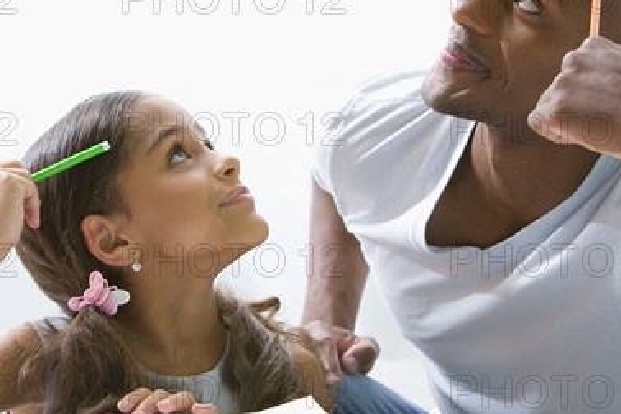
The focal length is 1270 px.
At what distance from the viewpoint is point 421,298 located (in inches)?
60.1

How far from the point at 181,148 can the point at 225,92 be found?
586 mm

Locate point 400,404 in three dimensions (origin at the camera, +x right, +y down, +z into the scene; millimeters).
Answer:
(103, 229, 1476)

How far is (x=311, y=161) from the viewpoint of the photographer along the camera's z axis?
183 cm

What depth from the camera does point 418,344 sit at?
5.11 feet

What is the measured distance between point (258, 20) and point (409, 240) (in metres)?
0.56

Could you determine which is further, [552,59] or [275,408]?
[552,59]

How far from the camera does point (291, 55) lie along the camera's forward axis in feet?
6.31

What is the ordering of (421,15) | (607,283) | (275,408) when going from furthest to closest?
1. (421,15)
2. (607,283)
3. (275,408)

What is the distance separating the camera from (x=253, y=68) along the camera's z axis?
6.27 feet

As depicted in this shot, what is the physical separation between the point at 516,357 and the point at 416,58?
24.5 inches

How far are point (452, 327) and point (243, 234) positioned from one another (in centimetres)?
32

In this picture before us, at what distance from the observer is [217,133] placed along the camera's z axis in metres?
1.90

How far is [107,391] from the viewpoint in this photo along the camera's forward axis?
125cm

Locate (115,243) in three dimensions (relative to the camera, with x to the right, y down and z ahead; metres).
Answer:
(-0.20, 0.04, 1.32)

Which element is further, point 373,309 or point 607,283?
point 373,309

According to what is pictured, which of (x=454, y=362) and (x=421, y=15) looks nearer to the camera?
(x=454, y=362)

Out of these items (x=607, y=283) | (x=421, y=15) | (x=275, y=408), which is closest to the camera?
(x=275, y=408)

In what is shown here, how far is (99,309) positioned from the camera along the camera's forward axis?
1299 mm

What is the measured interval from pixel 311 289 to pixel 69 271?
0.41m

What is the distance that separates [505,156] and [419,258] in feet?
0.51

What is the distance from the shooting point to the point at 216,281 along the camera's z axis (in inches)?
60.2

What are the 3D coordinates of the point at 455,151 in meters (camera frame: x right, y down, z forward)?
(0.18, -0.07, 1.55)
